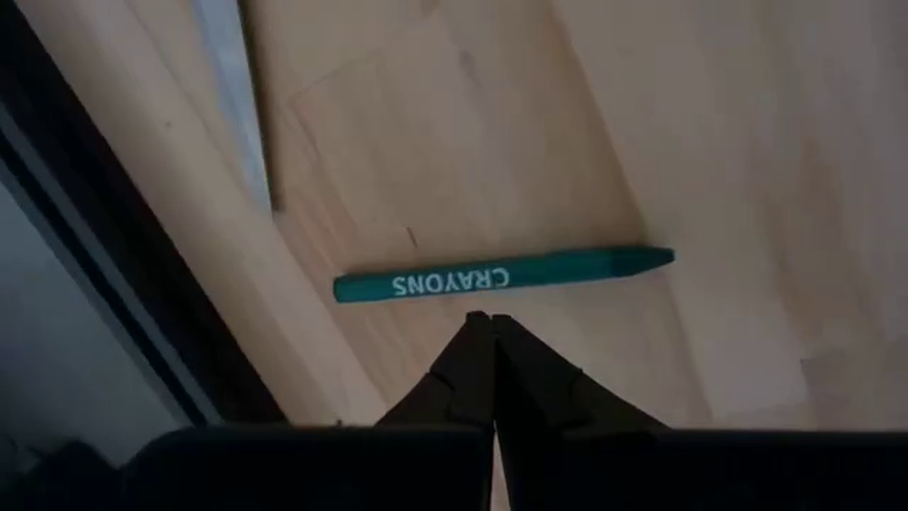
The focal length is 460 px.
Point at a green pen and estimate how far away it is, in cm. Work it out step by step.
Location: (582, 264)
Opposite edges: (334, 292), (673, 254)
Size in pixels = sqrt((673 - 334)**2 + (292 - 254)**2) = 341 px
Actual size ~ 9.0 cm
Distance = focal length * actual size / size in pixels = 460 * 9.0 / 341 = 12.1 cm
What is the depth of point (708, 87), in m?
0.097
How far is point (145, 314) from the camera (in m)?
0.138
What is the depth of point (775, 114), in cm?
9.5
